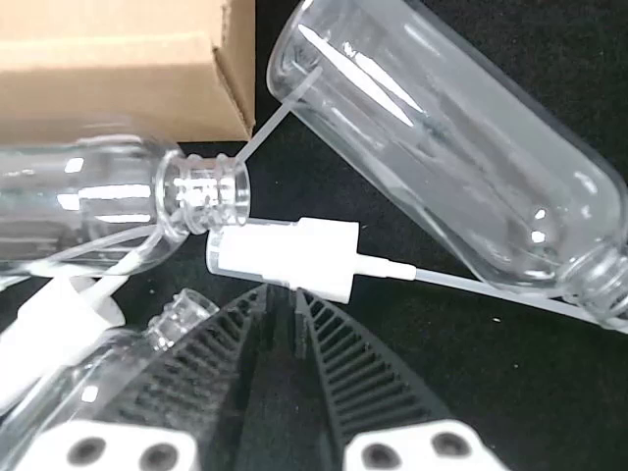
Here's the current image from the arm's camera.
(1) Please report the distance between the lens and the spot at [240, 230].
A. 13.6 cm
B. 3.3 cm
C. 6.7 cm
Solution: A.
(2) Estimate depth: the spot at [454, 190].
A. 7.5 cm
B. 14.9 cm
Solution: B.
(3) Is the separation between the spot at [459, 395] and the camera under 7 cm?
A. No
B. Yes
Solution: A.
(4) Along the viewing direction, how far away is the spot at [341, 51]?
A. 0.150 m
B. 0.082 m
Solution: A.
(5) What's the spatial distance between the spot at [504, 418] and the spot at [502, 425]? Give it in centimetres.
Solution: 0.3 cm
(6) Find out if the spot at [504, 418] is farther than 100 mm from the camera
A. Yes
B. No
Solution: A.
